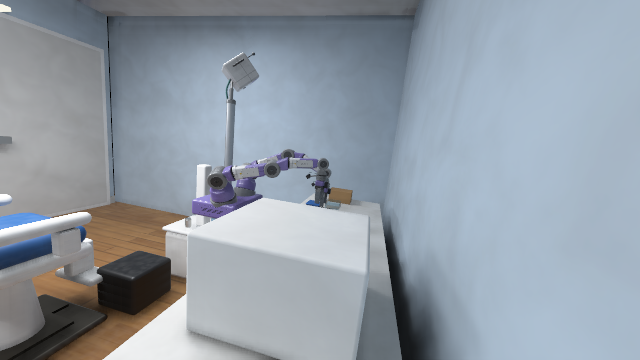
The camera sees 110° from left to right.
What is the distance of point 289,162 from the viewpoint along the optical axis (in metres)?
1.317

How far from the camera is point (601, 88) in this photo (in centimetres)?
28.2

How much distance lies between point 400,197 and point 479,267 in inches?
49.15

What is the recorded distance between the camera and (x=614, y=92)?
0.265 meters

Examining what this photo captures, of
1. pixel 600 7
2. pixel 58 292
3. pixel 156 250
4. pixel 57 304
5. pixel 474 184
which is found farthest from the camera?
pixel 156 250

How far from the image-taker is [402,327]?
1.087 m

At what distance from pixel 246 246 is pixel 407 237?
0.985 metres

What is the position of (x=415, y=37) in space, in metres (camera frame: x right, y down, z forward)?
(0.939, -1.402, 2.233)

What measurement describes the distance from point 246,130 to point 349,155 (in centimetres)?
153.7

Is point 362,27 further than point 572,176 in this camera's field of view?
Yes

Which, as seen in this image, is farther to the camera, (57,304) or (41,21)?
(41,21)

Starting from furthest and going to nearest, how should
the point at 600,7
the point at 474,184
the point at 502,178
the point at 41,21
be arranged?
the point at 41,21 → the point at 474,184 → the point at 502,178 → the point at 600,7

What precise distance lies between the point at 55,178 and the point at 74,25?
7.011 feet

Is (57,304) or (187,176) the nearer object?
(57,304)

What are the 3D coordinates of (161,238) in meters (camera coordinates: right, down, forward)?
(-2.025, 0.747, 2.900)

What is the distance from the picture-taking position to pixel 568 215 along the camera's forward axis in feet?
0.988

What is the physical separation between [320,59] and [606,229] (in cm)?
314.6

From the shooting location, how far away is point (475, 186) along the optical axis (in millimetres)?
568

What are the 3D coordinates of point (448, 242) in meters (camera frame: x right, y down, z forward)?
(0.388, 0.189, 0.686)

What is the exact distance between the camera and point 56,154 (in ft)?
10.209

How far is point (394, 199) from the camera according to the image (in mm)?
2036

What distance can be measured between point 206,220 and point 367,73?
2.498 meters

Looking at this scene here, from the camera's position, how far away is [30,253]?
48.25 inches
